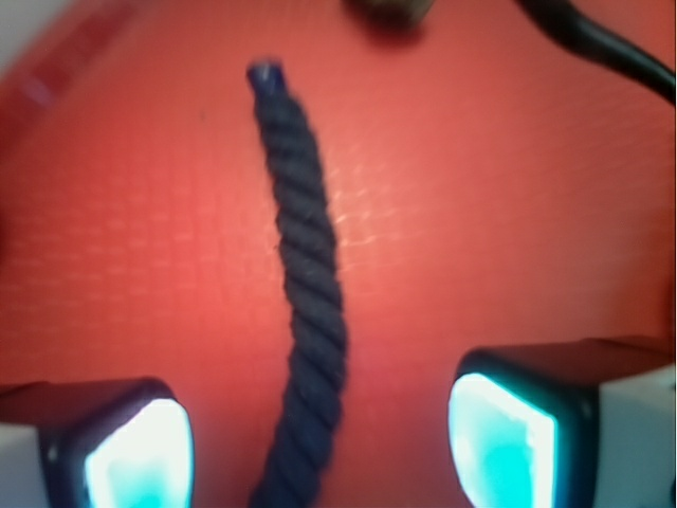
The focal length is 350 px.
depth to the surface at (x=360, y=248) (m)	0.107
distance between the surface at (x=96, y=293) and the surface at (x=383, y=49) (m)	0.125
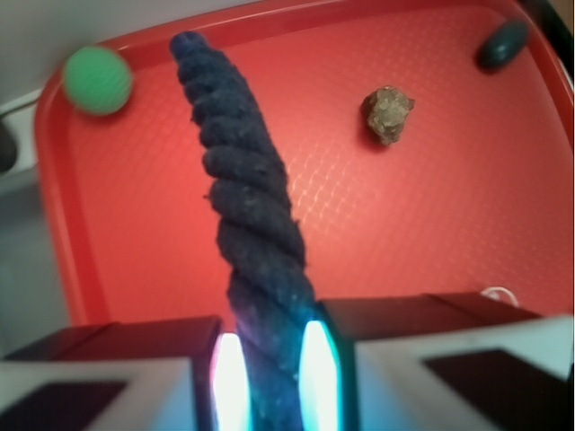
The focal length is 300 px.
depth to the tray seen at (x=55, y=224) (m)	0.160
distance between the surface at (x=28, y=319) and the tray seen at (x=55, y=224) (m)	0.073
